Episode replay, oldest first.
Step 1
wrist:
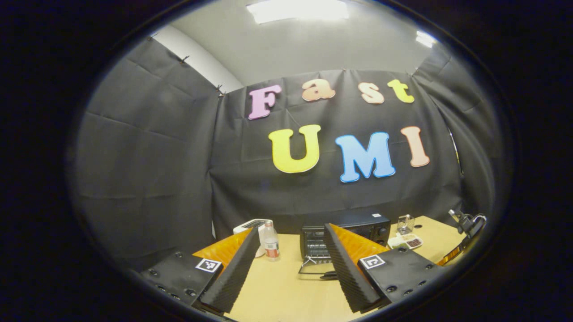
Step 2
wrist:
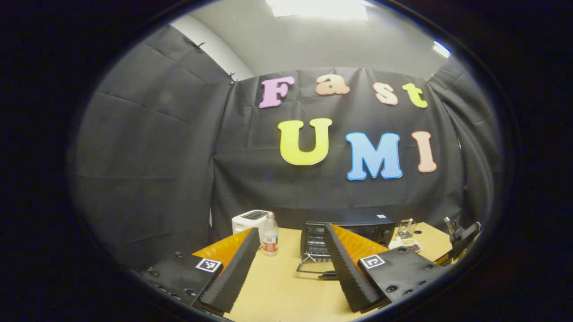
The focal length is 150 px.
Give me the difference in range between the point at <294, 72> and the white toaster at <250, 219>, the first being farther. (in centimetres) about 47.1 centimeters
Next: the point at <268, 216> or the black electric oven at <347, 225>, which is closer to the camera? the black electric oven at <347, 225>
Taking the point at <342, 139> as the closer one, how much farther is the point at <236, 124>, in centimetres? about 24.1 centimeters
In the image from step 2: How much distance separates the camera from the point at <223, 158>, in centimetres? about 99.6 centimeters
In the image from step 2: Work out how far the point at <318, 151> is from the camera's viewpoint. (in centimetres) about 82.3 centimeters
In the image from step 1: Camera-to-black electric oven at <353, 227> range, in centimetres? about 42.4 centimeters
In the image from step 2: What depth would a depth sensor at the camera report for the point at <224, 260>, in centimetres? about 7.2 centimeters
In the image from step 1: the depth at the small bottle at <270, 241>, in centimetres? about 50.0 centimeters
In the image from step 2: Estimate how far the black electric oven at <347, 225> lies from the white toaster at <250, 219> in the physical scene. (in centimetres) about 39.4 centimeters
